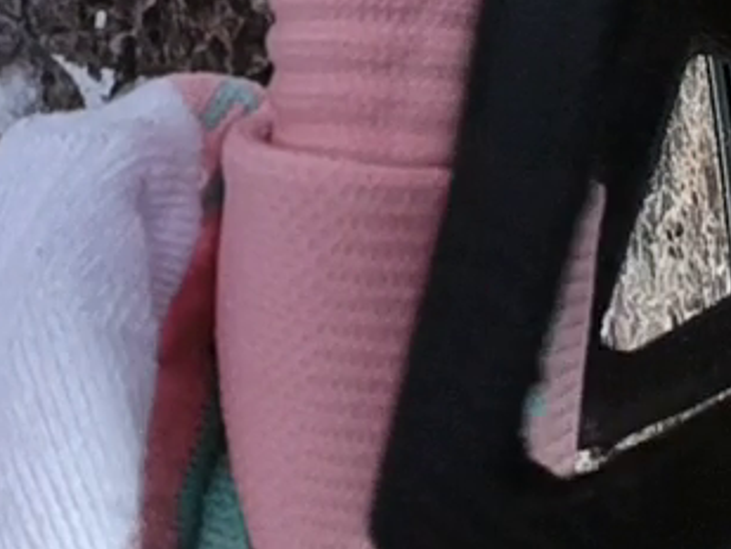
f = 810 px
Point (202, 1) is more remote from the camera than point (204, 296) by 2.7 cm.
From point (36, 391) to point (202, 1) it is 6.1 cm.
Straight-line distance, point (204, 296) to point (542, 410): 3.6 cm.
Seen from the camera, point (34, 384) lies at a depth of 6.8 cm.
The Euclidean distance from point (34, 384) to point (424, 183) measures 3.9 cm.
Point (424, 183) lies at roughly 6.5 cm from the camera.
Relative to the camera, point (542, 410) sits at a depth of 6.1 cm.
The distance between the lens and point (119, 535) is 6.8 cm.
